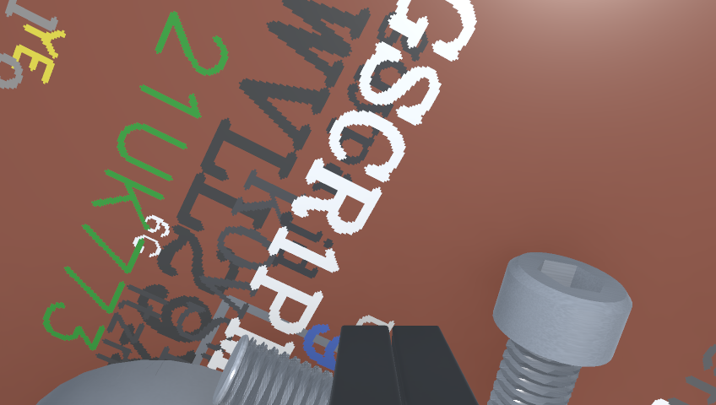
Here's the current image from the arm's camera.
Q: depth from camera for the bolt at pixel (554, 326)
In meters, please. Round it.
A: Around 0.12 meters
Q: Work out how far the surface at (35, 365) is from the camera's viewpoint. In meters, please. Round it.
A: Around 0.14 meters
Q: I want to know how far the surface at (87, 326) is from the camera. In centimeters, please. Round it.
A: Around 14 centimeters
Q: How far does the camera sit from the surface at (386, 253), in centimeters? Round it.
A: Around 14 centimeters
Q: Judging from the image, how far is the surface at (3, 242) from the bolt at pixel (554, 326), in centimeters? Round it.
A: Around 12 centimeters
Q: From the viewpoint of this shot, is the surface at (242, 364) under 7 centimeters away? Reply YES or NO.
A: NO
